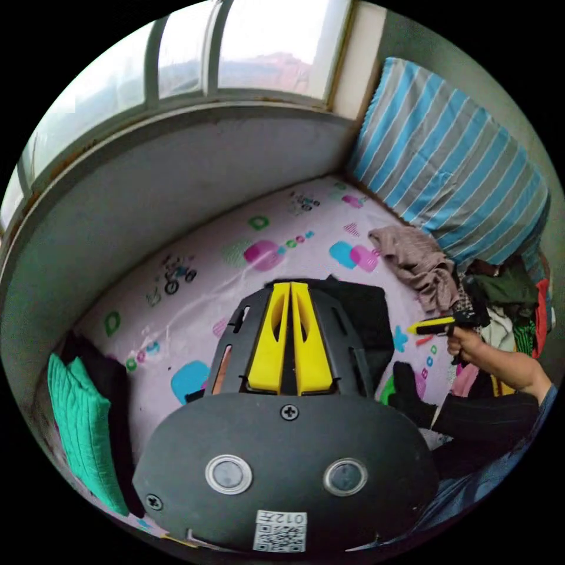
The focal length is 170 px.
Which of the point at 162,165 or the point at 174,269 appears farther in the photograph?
the point at 174,269

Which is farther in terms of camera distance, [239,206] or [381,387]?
[239,206]

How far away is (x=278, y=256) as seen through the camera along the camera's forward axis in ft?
1.941

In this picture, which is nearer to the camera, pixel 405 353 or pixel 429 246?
pixel 405 353

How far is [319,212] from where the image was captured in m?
0.764

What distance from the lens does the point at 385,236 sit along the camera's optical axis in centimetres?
63.4

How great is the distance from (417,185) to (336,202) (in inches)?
19.86

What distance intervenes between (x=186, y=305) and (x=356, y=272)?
619 mm

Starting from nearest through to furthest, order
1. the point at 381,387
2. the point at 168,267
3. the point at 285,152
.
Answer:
1. the point at 381,387
2. the point at 168,267
3. the point at 285,152

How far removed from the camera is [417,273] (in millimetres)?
596

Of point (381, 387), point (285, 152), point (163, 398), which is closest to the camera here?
point (163, 398)

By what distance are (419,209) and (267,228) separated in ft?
2.931

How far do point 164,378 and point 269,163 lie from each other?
90.5 centimetres

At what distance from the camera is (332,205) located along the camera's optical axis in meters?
0.819

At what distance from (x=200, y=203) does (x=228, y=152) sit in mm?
224

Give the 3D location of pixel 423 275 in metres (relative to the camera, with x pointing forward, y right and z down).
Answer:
(0.560, 0.586, -0.048)

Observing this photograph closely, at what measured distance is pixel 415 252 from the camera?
2.086 ft

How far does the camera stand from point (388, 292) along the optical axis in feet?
1.946

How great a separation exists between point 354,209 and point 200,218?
0.789 meters

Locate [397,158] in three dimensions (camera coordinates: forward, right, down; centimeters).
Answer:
(63.5, 63.3, -72.8)

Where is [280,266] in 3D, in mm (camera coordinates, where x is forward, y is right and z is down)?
(571, -20, -68)

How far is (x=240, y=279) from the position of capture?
527 mm

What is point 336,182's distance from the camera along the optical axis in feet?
3.216
